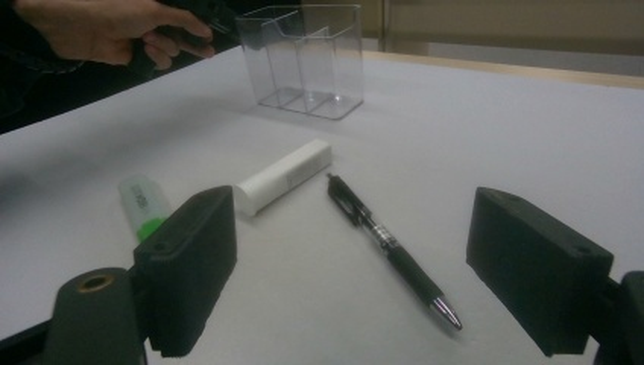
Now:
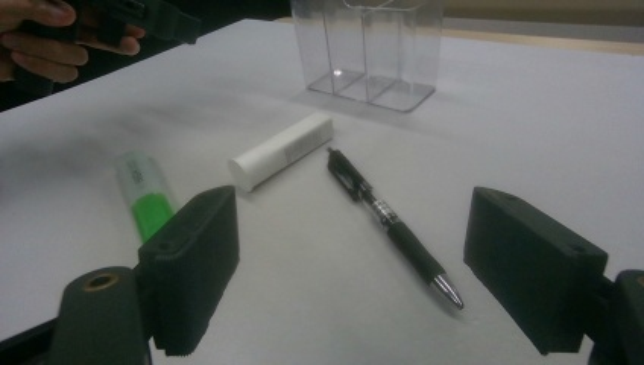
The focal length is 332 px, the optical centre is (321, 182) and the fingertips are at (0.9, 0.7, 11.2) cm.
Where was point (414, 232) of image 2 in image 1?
[413, 255]
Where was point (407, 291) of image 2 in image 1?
[407, 313]
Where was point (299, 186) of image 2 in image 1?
[301, 211]
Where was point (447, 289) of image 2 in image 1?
[445, 311]
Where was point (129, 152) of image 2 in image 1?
[132, 177]
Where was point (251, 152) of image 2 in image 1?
[254, 178]
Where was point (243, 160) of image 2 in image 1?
[247, 186]
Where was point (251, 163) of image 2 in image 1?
[254, 189]
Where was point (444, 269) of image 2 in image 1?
[442, 292]
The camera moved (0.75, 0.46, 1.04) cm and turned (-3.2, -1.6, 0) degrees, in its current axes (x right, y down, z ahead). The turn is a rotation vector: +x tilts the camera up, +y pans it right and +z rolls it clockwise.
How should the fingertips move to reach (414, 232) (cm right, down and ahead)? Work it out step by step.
Match in image 1: (413, 255)
Lens distortion: small
With the camera's turn undone = (413, 255) rotated by (3.2, 1.6, 0) degrees = (422, 236)
Parallax in x = 422 - 414 = 8 px, too small to triangulate
Depth by eye ≈ 19.2 cm
Right of the camera = (x - centre x) * depth / focal length = (414 - 321) * 19.2 / 332 = 5.4 cm
Down from the camera = (y - centre y) * depth / focal length = (232 - 182) * 19.2 / 332 = 2.9 cm
From the fingertips = (right, down, depth) - fingertips = (5.4, 2.9, 19.2) - (0.9, 0.7, 11.2) = (4.5, 2.2, 8.0) cm
Between the fingers? no
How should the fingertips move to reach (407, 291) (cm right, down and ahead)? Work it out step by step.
Match in image 1: (407, 313)
Lens distortion: small
With the camera's turn undone = (407, 313) rotated by (3.2, 1.6, 0) degrees = (415, 293)
Parallax in x = 415 - 407 = 8 px, too small to triangulate
Depth by eye ≈ 16.5 cm
Right of the camera = (x - centre x) * depth / focal length = (407 - 321) * 16.5 / 332 = 4.3 cm
Down from the camera = (y - centre y) * depth / focal length = (291 - 182) * 16.5 / 332 = 5.4 cm
From the fingertips = (right, down, depth) - fingertips = (4.3, 5.4, 16.5) - (0.9, 0.7, 11.2) = (3.4, 4.7, 5.3) cm
Between the fingers? no
